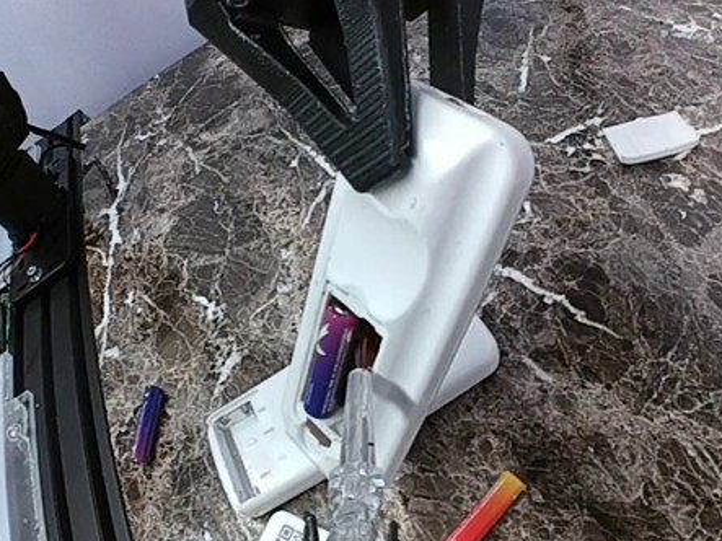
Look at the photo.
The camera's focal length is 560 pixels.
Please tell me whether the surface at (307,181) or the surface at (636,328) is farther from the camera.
The surface at (307,181).
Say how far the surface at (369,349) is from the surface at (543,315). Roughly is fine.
12 cm.
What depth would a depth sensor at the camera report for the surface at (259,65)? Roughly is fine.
13 cm.
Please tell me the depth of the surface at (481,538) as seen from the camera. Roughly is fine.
19 cm.
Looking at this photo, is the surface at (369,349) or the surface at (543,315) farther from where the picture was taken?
The surface at (543,315).
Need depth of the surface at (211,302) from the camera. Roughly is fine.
32 cm.
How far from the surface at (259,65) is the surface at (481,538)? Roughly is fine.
17 cm.
